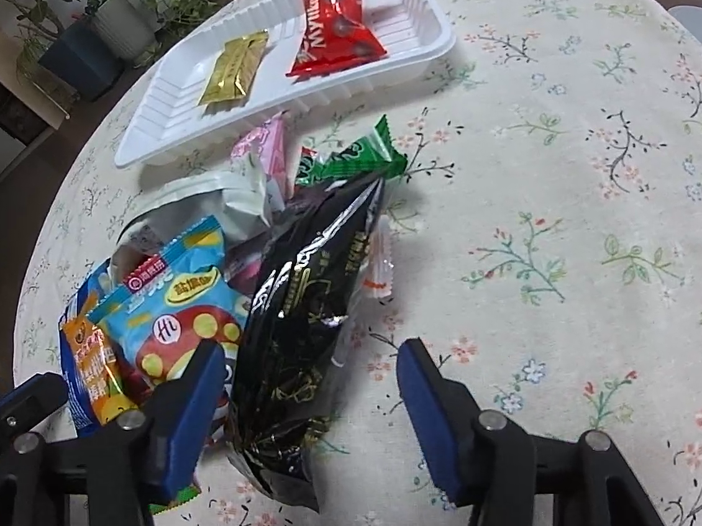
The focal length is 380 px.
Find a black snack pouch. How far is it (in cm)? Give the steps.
Position in the image: (287, 376)
Edges: (247, 320), (341, 340)
Size in pixels = √((341 - 247)² + (340 - 320)²) = 96 px
Real size ≈ 3.1 cm
Distance from the camera = focal length · real size / size in pixels = 380 · 3.1 / 96 = 12.3 cm
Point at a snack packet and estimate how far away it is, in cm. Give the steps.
Position in the image: (374, 151)
Edges: (295, 183), (392, 145)
Size in pixels = √((392 - 295)² + (183 - 145)²) = 104 px
Real size ≈ 4.9 cm
Distance from the camera = focal length · real size / size in pixels = 380 · 4.9 / 104 = 17.9 cm
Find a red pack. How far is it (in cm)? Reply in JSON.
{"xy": [339, 41], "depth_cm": 23.4}
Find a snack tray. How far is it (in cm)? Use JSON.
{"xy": [401, 11], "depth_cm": 25.9}
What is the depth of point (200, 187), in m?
0.173
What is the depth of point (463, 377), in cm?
13.2
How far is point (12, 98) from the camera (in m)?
2.093
